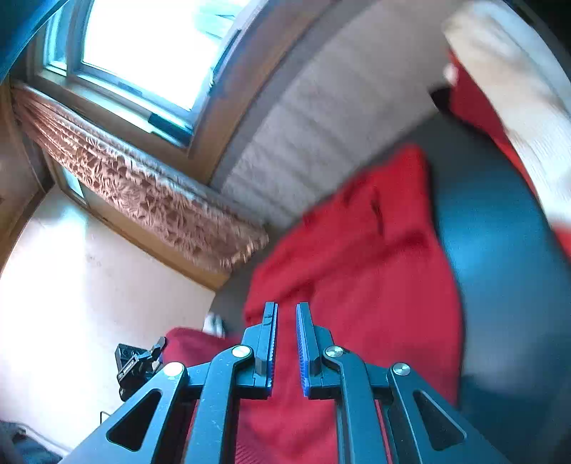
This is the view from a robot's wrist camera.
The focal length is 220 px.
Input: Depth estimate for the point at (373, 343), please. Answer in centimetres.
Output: 19.0 centimetres
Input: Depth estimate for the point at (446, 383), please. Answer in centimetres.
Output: 10.9 centimetres
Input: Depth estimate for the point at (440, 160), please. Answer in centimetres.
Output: 23.6 centimetres
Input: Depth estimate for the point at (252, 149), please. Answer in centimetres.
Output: 64.1 centimetres
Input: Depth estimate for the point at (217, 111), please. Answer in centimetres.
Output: 54.8 centimetres
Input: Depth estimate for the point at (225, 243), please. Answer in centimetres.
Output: 85.6 centimetres
